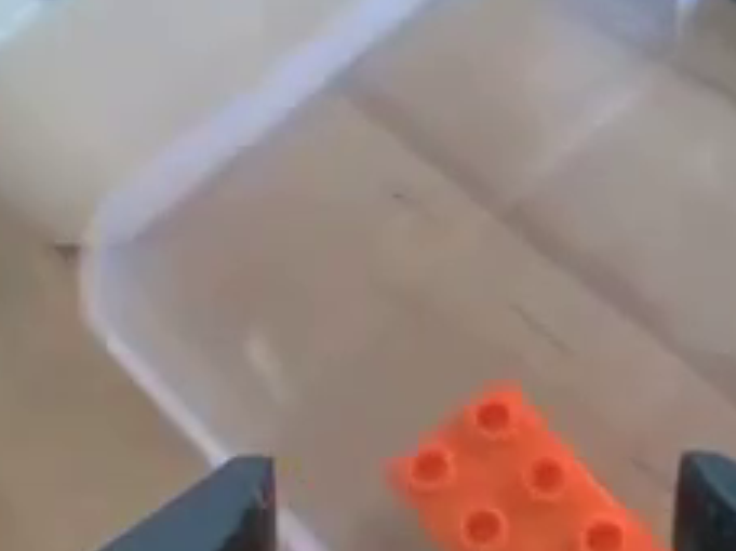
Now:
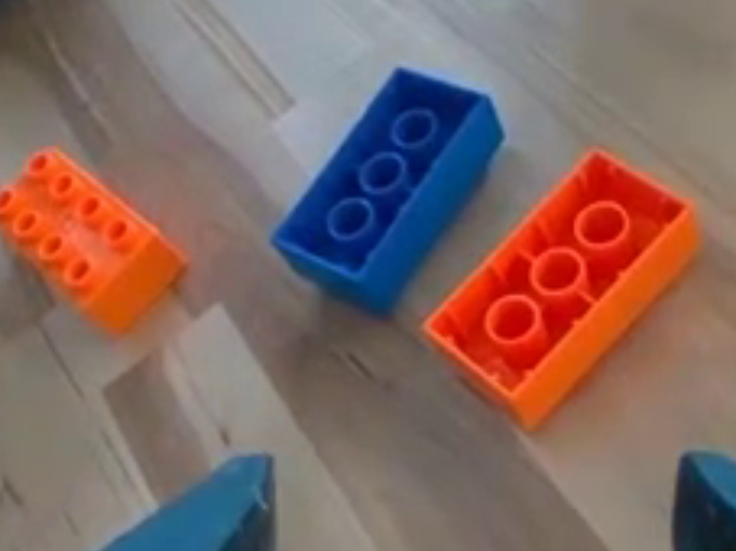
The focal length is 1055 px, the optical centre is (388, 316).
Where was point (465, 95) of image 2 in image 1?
out of view
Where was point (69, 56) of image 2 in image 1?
out of view
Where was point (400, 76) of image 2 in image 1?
out of view
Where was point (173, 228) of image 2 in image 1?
out of view
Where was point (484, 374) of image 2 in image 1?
out of view
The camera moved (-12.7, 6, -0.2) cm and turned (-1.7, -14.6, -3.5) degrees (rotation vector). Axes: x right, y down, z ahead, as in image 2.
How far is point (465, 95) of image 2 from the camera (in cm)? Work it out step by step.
Same point in image 1: out of view, so can't triangulate
Estimated depth ≈ 29.0 cm
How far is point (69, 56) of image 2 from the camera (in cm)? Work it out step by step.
Same point in image 1: out of view, so can't triangulate
Estimated depth ≈ 39.5 cm
